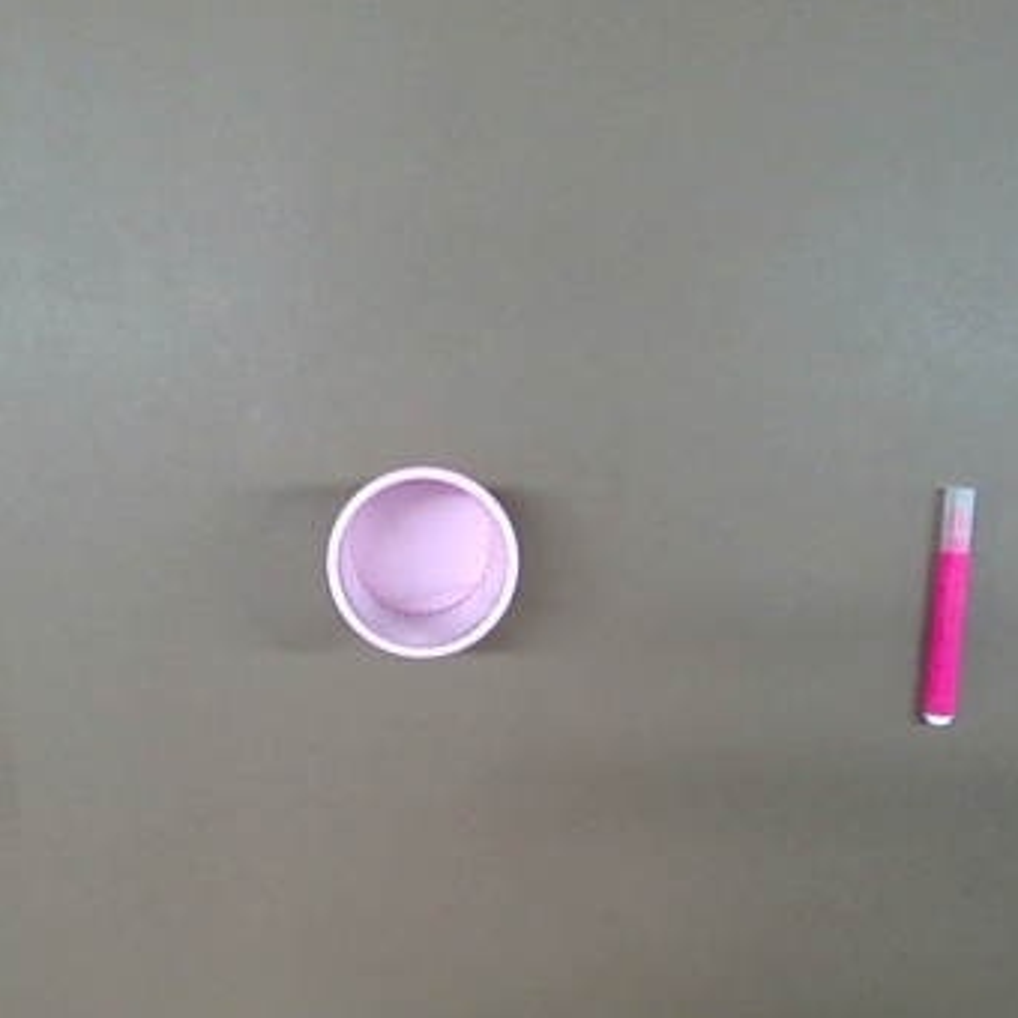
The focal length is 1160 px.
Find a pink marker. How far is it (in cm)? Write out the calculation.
Location: (941, 603)
Opposite edges: (939, 726), (959, 487)
Span in pixels = √((959 - 939)² + (726 - 487)²) = 240 px
Actual span ≈ 13.2 cm
Distance from the camera = focal length · actual span / span in pixels = 1160 · 13.2 / 240 = 63.8 cm
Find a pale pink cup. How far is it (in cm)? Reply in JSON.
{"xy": [423, 564], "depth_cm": 63.6}
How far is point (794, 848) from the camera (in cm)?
67.5
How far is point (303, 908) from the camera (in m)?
0.687
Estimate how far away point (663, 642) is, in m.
0.651
